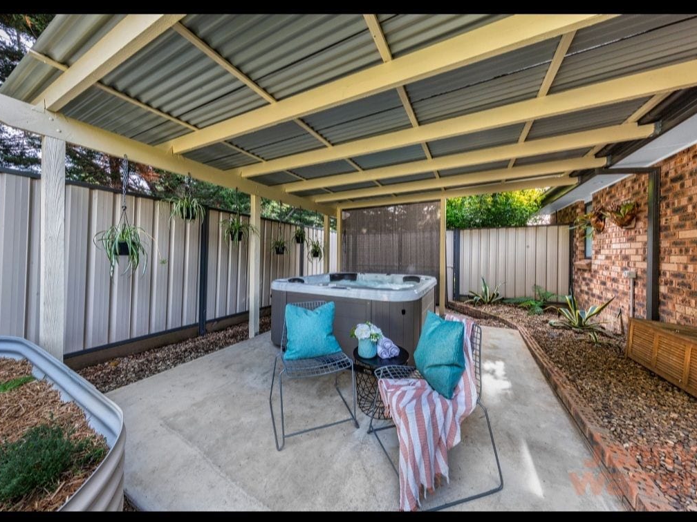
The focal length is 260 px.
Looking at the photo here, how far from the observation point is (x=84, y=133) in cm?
249

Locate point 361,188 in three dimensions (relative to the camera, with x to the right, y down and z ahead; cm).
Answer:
(27, -147, 524)

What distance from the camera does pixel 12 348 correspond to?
2042mm

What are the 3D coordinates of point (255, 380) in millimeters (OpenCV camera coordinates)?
(-964, 1236, 2650)

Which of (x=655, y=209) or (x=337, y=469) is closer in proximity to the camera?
(x=337, y=469)

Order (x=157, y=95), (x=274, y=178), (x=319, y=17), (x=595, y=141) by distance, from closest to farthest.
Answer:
(x=319, y=17) < (x=157, y=95) < (x=595, y=141) < (x=274, y=178)

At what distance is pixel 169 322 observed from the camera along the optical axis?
3.64 meters

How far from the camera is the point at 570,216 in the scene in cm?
579

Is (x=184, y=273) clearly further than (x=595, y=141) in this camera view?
Yes

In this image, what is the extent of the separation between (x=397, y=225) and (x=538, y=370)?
3.69 metres

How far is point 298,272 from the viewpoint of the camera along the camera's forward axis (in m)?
6.31

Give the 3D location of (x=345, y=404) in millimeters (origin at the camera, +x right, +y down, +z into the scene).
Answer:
(-31, 1247, 2249)

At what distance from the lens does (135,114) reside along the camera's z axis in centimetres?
244

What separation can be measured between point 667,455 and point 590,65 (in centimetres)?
257

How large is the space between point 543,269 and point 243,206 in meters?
8.29

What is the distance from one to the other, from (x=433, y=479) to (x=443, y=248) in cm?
444

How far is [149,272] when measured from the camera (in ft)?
11.2

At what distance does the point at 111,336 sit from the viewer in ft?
10.0

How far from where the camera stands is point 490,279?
598 cm

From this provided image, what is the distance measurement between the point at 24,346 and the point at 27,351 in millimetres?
62

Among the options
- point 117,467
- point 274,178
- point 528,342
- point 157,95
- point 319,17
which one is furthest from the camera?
point 274,178

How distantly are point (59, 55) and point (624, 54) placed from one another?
3.90 metres

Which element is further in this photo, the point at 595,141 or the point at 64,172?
the point at 595,141
